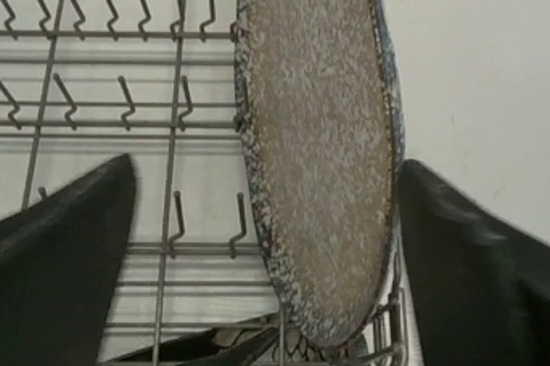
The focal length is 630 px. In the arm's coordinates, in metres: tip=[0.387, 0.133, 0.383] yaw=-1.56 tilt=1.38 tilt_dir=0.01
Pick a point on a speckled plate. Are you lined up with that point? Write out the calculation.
Speckled plate: pixel (314, 58)
Spot straight below the gripper: (275, 357)
Error right in the picture ≈ 0.021 m
Error up in the picture ≈ 0.137 m
Picture right, in the arm's axes = (cos(yaw), sin(yaw)) = (cos(-1.56), sin(-1.56)) = (0.011, -1.000)
Picture up, in the arm's axes = (-sin(yaw), cos(yaw)) = (1.000, 0.011)
Move = error right × picture right + error up × picture up = 0.021 × (0.011, -1.000) + 0.137 × (1.000, 0.011) = (0.137, -0.019) m
Goal = tip + move = (0.387, 0.133) + (0.137, -0.019) = (0.524, 0.114) m
Distance to move = √(0.137² + (-0.019)²) = 0.138 m
Lined up (within 0.02 m)? 0.138 ≥ 0.02, so no
